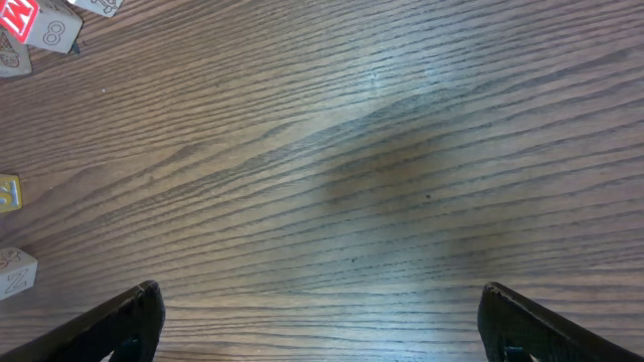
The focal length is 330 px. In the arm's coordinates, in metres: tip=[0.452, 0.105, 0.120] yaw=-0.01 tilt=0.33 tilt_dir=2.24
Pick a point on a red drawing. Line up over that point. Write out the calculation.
Red drawing: pixel (16, 23)
Going straight down, the gripper lands at: (359, 200)
Error right in the picture ≈ -0.230 m
Error up in the picture ≈ 0.115 m
Picture right, in the arm's axes = (cos(yaw), sin(yaw)) = (cos(-0.01), sin(-0.01)) = (1.000, -0.010)
Picture up, in the arm's axes = (-sin(yaw), cos(yaw)) = (0.010, 1.000)
Move = error right × picture right + error up × picture up = -0.230 × (1.000, -0.010) + 0.115 × (0.010, 1.000) = (-0.229, 0.117) m
Target = tip + move = (0.452, 0.105) + (-0.229, 0.117) = (0.223, 0.222) m
Distance to move = √((-0.229)² + 0.117²) = 0.257 m
Lined up already (within 0.02 m)? 0.257 ≥ 0.02, so no
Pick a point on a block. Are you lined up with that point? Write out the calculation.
Block: pixel (18, 264)
Going straight down, the gripper lands at: (359, 200)
Error right in the picture ≈ -0.293 m
Error up in the picture ≈ -0.073 m
Picture right, in the arm's axes = (cos(yaw), sin(yaw)) = (cos(-0.01), sin(-0.01)) = (1.000, -0.010)
Picture up, in the arm's axes = (-sin(yaw), cos(yaw)) = (0.010, 1.000)
Move = error right × picture right + error up × picture up = -0.293 × (1.000, -0.010) + (-0.073) × (0.010, 1.000) = (-0.294, -0.070) m
Target = tip + move = (0.452, 0.105) + (-0.294, -0.070) = (0.158, 0.035) m
Distance to move = √((-0.294)² + (-0.070)²) = 0.302 m
Lined up (within 0.02 m)? 0.302 ≥ 0.02, so no
